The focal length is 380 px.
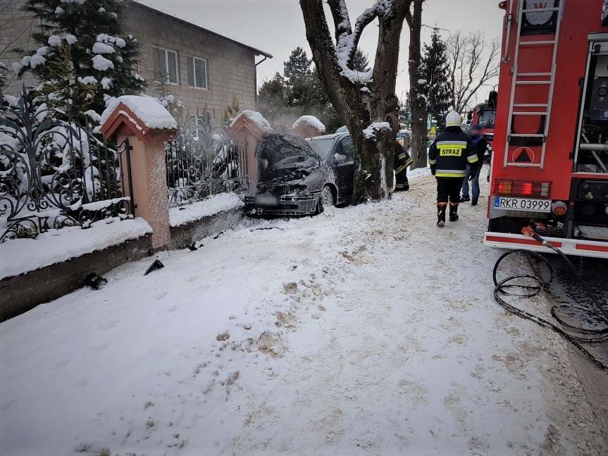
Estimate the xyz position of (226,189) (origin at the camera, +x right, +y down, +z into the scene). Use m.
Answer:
(-1.59, -0.80, 7.79)

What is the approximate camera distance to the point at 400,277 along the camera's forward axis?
4.83 metres

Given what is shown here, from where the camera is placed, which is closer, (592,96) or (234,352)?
(234,352)

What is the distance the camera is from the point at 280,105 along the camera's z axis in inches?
874

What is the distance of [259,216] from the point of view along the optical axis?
307 inches

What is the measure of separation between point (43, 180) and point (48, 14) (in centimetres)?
724

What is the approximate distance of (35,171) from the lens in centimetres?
395

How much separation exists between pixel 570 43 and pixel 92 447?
18.3ft

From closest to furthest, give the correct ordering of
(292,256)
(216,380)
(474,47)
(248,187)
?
(216,380) → (292,256) → (248,187) → (474,47)

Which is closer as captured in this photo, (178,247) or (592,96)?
(592,96)

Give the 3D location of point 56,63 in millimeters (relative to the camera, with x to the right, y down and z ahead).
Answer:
(-4199, -2788, 6426)

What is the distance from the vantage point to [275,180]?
25.9ft

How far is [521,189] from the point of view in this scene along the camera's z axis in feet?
14.8

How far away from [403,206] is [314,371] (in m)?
6.73

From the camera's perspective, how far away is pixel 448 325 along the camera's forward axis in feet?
11.8

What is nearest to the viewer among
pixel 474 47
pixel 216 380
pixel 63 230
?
pixel 216 380

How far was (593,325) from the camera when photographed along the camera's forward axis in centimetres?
359

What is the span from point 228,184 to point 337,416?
19.7ft

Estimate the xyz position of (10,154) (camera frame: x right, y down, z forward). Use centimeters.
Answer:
(-296, -74, 381)

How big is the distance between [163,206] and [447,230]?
16.4 feet

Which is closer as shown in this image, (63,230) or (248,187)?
(63,230)

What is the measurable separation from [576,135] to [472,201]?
5144 millimetres

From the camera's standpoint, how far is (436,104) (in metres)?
31.5
